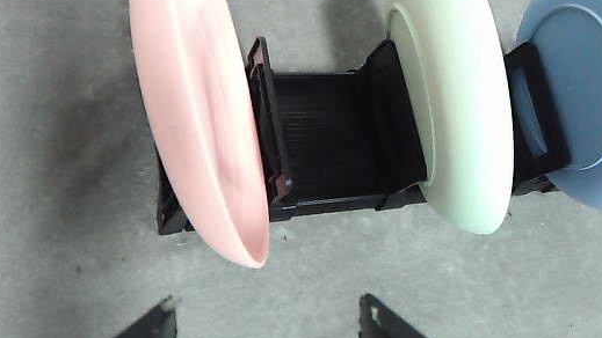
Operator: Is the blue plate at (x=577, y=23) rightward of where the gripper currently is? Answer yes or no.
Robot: Yes.
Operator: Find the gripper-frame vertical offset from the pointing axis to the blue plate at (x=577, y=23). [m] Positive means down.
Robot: -0.05
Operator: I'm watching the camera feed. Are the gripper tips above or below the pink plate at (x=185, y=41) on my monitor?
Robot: Below.
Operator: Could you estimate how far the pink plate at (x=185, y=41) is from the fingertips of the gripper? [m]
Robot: 0.13
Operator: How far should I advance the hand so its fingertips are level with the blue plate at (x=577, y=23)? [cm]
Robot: 28
